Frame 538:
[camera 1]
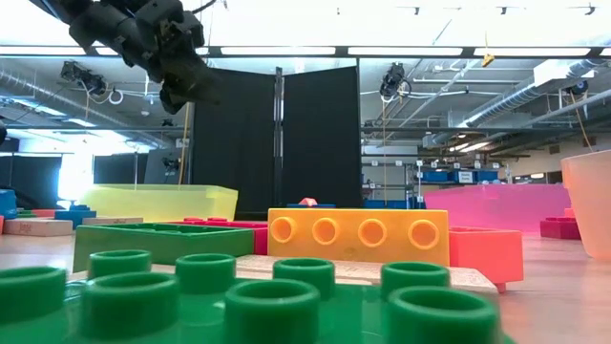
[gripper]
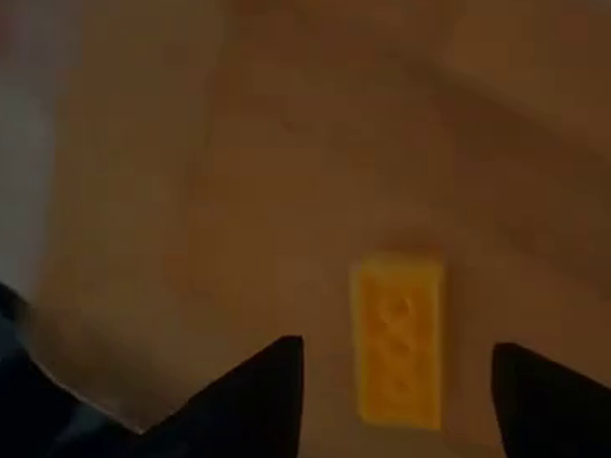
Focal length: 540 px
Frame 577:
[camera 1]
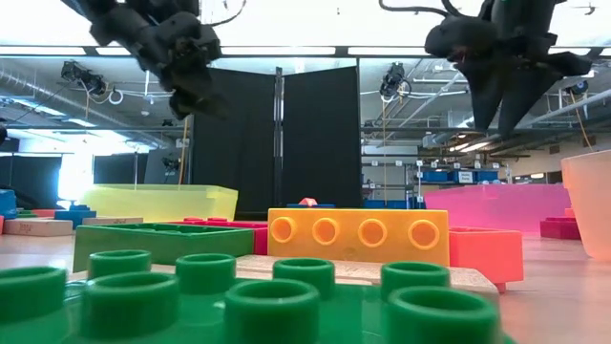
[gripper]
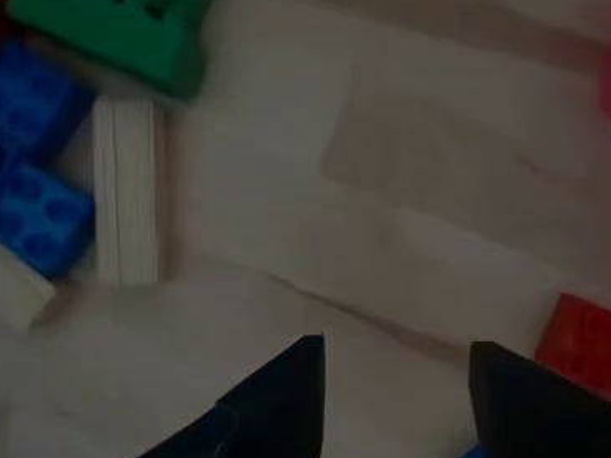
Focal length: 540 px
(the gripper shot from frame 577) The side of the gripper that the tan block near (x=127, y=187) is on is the left.
